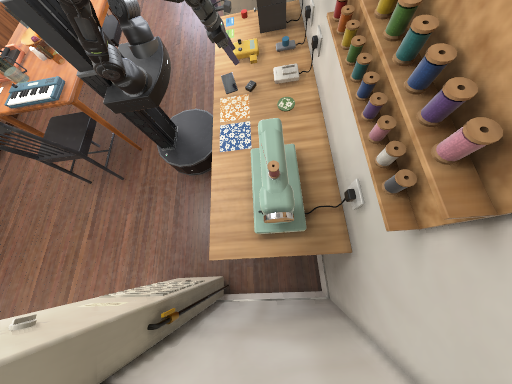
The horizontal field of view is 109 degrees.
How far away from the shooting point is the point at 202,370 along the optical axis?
487 mm

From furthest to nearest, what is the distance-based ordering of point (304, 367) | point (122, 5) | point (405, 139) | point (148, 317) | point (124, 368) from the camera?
point (122, 5) > point (148, 317) > point (124, 368) > point (304, 367) > point (405, 139)

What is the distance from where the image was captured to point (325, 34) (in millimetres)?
759

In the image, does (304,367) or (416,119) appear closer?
(416,119)

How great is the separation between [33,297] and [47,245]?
44.0 cm

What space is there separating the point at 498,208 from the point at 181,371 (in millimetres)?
715

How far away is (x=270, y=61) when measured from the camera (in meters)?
1.051

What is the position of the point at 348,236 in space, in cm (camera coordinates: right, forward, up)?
(35.4, 70.3, -17.0)

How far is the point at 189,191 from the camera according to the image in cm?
171.9

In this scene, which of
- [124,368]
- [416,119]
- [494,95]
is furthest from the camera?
[124,368]

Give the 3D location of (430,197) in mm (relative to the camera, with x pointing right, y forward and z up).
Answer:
(287, 302, -9)

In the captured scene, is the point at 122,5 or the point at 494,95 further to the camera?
the point at 122,5

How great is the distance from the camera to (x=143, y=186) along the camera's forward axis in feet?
5.933

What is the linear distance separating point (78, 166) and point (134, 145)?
29.52 inches

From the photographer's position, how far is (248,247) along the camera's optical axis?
29.26 inches

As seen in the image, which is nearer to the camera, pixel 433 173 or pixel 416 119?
pixel 433 173

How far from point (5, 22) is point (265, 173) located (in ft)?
14.099

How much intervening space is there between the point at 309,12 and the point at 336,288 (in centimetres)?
140.0

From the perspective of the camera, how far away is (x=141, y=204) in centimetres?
174.8

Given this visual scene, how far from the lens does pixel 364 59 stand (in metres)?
0.407

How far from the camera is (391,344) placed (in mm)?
483

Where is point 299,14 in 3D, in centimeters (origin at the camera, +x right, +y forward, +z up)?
(27.1, 114.2, 110.4)

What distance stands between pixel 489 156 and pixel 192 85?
2.501m
